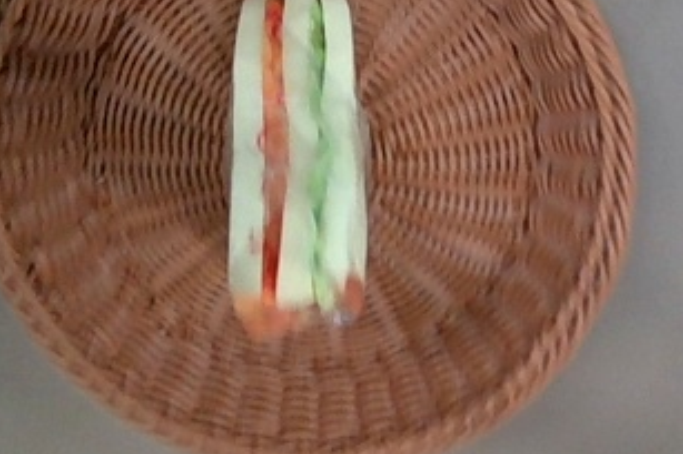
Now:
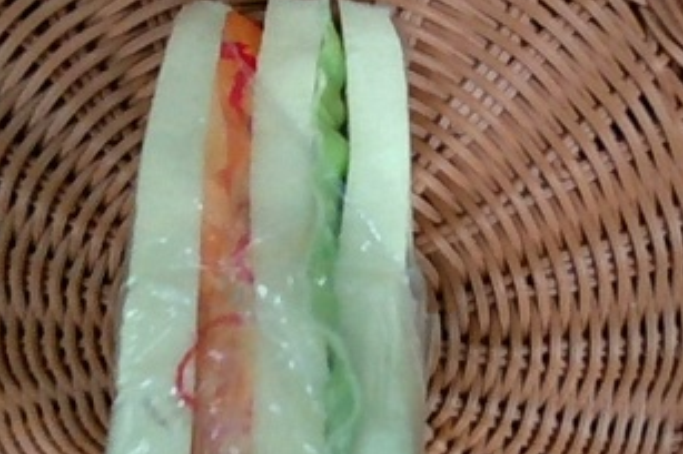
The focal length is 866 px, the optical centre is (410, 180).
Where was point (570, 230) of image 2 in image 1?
[443, 97]
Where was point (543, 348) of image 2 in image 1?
[435, 160]
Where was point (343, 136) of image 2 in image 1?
[323, 48]
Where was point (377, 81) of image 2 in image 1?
[337, 24]
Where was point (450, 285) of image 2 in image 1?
[384, 128]
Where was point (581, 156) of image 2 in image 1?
[446, 59]
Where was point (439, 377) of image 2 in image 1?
[382, 177]
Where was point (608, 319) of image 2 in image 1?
[468, 144]
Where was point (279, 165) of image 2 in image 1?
[295, 61]
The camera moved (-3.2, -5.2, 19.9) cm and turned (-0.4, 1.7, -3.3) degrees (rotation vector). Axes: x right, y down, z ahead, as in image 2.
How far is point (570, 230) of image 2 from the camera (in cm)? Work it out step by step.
Same point in image 1: (443, 97)
Lens distortion: small
Corrected for the turn = (443, 97) rotated by (0.4, -1.7, 3.3) degrees = (422, 92)
Disparity in x = 422 - 570 = -148 px
Pixels from centre = 422 - 410 = 12 px
Depth = (focal length * move right - pixels from centre * move ahead) / disparity = (866 * (-3.2) - 12 * 19.9) / (-148) = (-2771.2 - 238.8) / (-148) = -3010 / (-148) = 20.3 cm
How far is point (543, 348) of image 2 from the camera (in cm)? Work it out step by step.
Same point in image 1: (435, 160)
Lens distortion: small
Corrected for the turn = (435, 160) rotated by (0.4, -1.7, 3.3) degrees = (411, 155)
Disparity in y = 155 - 348 = -193 px
Pixels from centre = 155 - 180 = -25 px
Depth = (focal length * move down - pixels from centre * move ahead) / disparity = (866 * (-5.2) - (-25) * 19.9) / (-193) = (-4503.2 - (-497.5)) / (-193) = -4005.7 / (-193) = 20.8 cm
